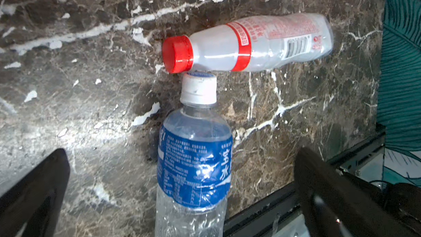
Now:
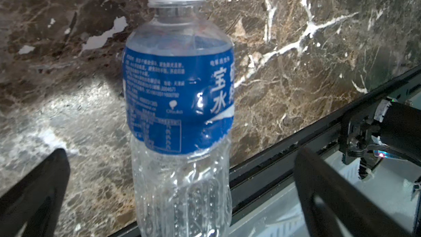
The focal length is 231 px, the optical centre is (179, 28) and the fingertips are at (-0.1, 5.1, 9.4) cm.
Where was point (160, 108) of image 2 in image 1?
[190, 174]
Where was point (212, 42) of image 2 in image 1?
[222, 131]
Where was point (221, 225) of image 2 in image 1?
out of view
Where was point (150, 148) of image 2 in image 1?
[179, 202]
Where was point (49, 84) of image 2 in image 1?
[107, 150]
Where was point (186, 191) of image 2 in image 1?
[198, 236]
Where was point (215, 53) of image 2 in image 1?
[224, 139]
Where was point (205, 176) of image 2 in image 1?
[212, 224]
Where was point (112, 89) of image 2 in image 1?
[144, 154]
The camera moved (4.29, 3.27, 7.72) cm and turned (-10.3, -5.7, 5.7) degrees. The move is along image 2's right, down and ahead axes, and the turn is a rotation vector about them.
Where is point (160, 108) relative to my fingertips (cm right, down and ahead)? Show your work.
Match in image 1: (190, 174)
Lens distortion: small
Corrected for the turn = (190, 174) rotated by (10.3, 5.7, -5.7) degrees = (223, 120)
Parallax in x = 223 − 160 = 63 px
Pixels from centre = 223 − 179 = 44 px
Depth = (focal length × move right − pixels from centre × move ahead) / parallax = (231 × 4.29 − 44 × 7.72) / 63 = (990.99 − 339.68) / 63 = 651.31 / 63 = 10.3 cm
Right of the camera ≈ -0.8 cm
Down from the camera ≈ 3.3 cm
Offset = (right, down, depth) − fingertips = (-0.8, 3.3, 10.3) − (-0.1, 5.1, 9.4) = (-0.7, -1.8, 0.9) cm
If I closed now, would that point be between the fingertips? no
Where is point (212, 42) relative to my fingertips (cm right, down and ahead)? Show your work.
Match in image 1: (222, 131)
Lens distortion: small
Corrected for the turn = (222, 131) rotated by (10.3, 5.7, -5.7) degrees = (251, 81)
Parallax in x = 251 − 212 = 39 px
Pixels from centre = 251 − 179 = 72 px
Depth = (focal length × move right − pixels from centre × move ahead) / parallax = (231 × 4.29 − 72 × 7.72) / 39 = (990.99 − 555.84) / 39 = 435.15 / 39 = 11.2 cm
Right of the camera = (x − centre x) × depth / focal length = (212 − 179) × 11.2 / 231 = 1.6 cm
Down from the camera = (y − centre y) × depth / focal length = (42 − 28) × 11.2 / 231 = 0.7 cm
Offset = (right, down, depth) − fingertips = (1.6, 0.7, 11.2) − (-0.1, 5.1, 9.4) = (1.7, -4.4, 1.8) cm
If I closed now, would that point be between the fingertips? no
